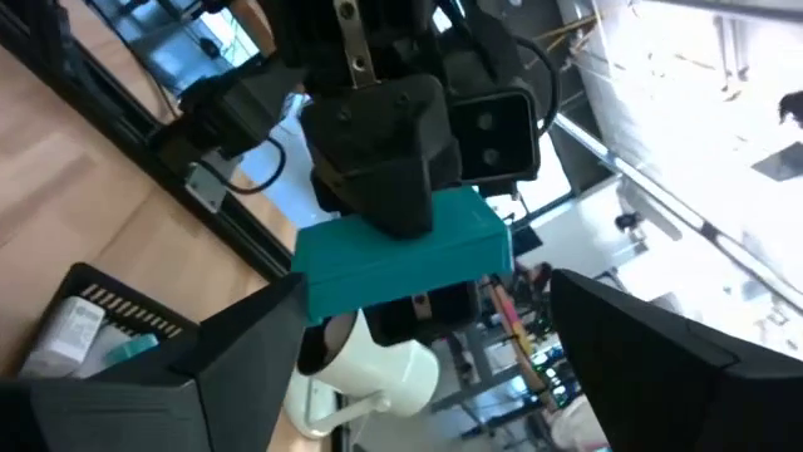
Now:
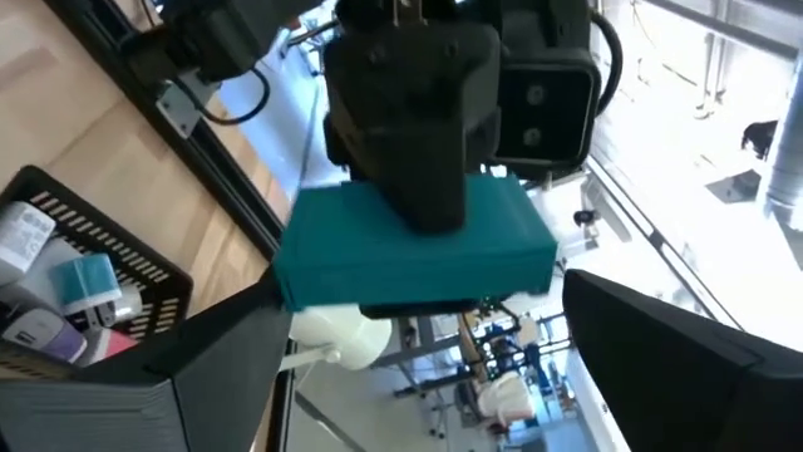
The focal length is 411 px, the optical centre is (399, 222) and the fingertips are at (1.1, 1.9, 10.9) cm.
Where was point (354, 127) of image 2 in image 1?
[337, 174]
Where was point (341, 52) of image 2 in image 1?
[315, 116]
